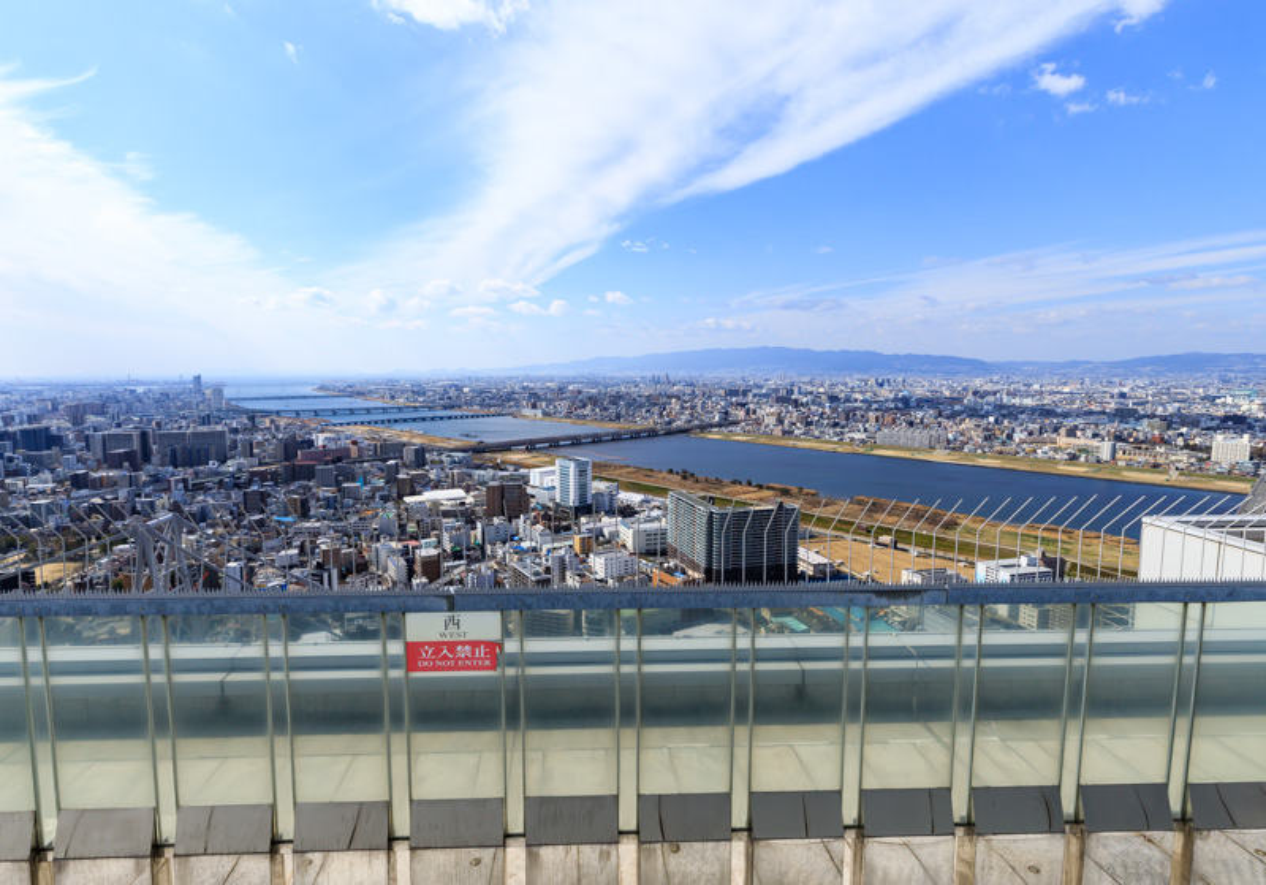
Physically, the sign at pixel <453, 641> is about 0.46 m in length.
The real-world length of the red sign at pixel <453, 656> comes to approximately 0.44 m.
The Euclidean distance from the red sign at pixel <453, 656> to the sign at pixel <453, 641> measures 0.07 m.
